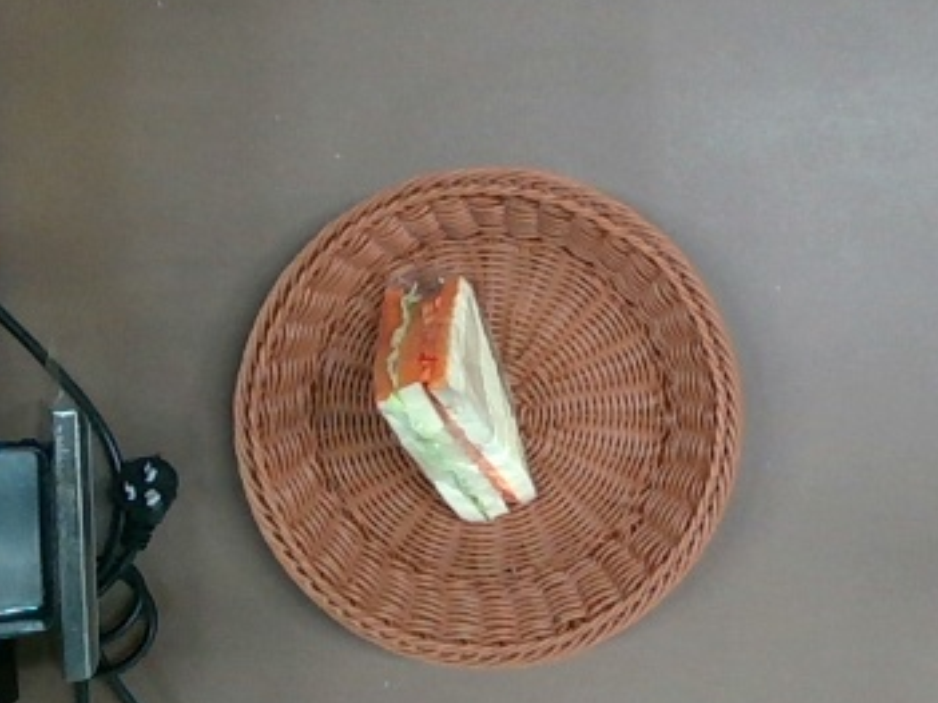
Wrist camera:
Please check if the basket's width goes beyond 700 millimetres. Write 1 for yes and 0 for no.
0
How far into the scene is the basket, counting from the camera? Answer in millimetres.
About 637 millimetres
